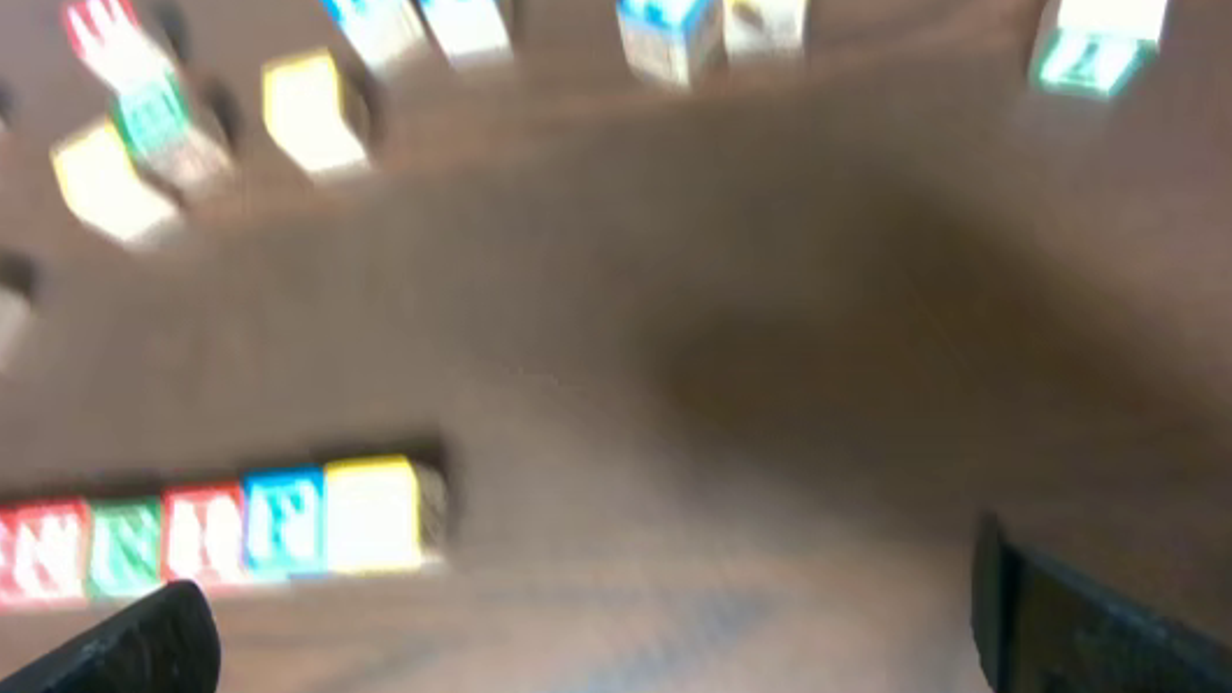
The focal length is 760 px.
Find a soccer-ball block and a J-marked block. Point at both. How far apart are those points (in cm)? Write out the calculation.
Soccer-ball block: at (668, 1), depth ≈ 27.4 cm
J-marked block: at (317, 119), depth ≈ 28.9 cm
Gap across the image ≈ 13.8 cm
Depth gap = 28.9 − 27.4 = 1.5 cm
Straight-line distance = √(gap across the image² + depth gap²) = √(13.8² + 1.5²) = 13.9 cm
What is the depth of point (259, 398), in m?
0.293
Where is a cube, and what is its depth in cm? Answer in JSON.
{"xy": [1096, 47], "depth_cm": 24.7}
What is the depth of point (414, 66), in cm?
32.6
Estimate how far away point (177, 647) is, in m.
0.087
